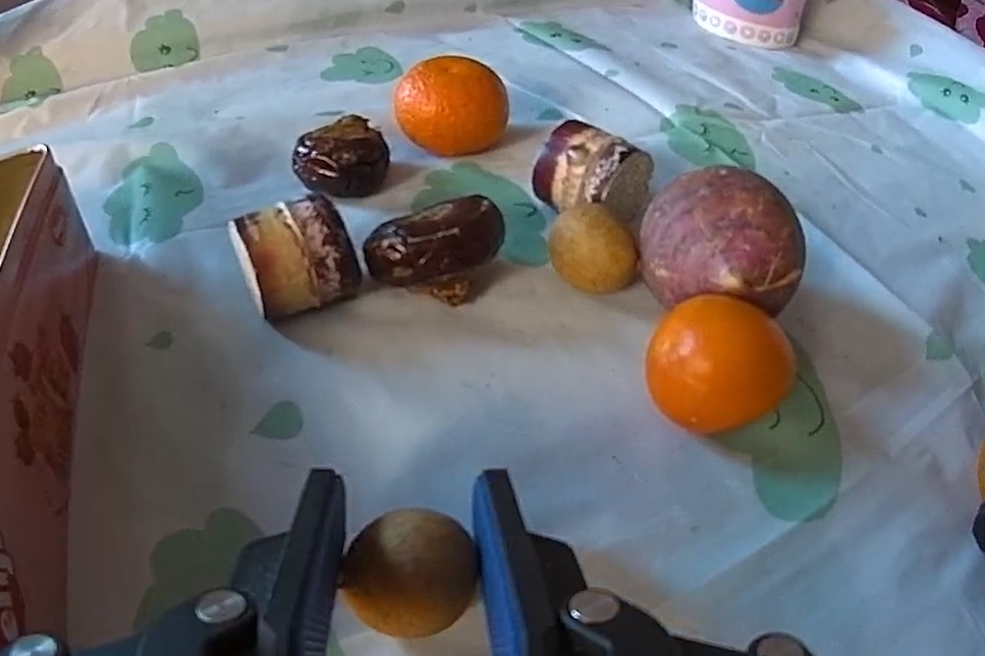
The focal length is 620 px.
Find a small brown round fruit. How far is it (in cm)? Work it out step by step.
Position in the image: (591, 249)
Opposite edges: (581, 205), (603, 292)
Size in pixels = sqrt((603 - 581)^2 + (292 - 205)^2) = 90 px
Actual size: about 2.6 cm
Distance from the camera = focal length * actual size / size in pixels = 620 * 2.6 / 90 = 17.9 cm
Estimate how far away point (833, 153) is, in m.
0.248
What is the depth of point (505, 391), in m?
0.157
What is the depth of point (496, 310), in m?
0.179
